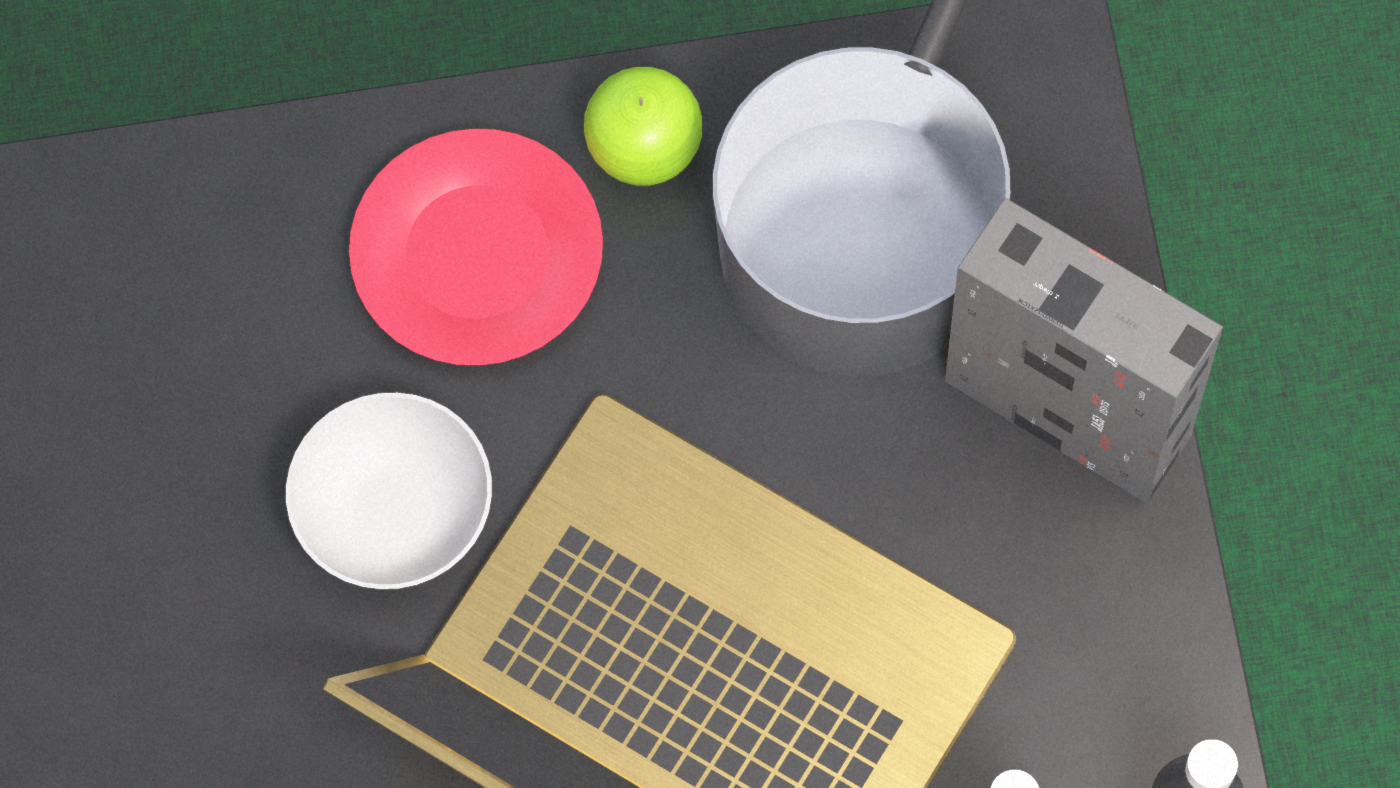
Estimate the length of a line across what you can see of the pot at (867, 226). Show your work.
Actual size ≈ 22.3 cm
Opposite edges: (822, 52), (904, 368)
Apparent size = √((904 - 822)² + (368 - 52)²) = 326 px
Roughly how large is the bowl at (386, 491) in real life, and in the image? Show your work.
Actual size ≈ 13.8 cm
Opposite edges: (286, 491), (491, 491)
Apparent size = 491 - 286 = 205 px
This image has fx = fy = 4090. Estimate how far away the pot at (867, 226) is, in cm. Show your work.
Depth = focal length × actual size / apparent size = 4090 × 22.3 / 326 = 279.8 cm
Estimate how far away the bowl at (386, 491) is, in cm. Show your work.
Depth = focal length × actual size / apparent size = 4090 × 13.8 / 205 = 275.3 cm
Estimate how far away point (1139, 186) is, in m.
2.864
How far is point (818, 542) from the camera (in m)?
2.770
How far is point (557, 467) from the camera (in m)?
2.791
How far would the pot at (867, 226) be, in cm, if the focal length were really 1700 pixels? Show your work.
Depth = focal length × actual size / apparent size = 1700 × 22.3 / 326 = 116.3 cm
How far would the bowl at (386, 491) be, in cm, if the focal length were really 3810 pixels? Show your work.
Depth = focal length × actual size / apparent size = 3810 × 13.8 / 205 = 256.5 cm
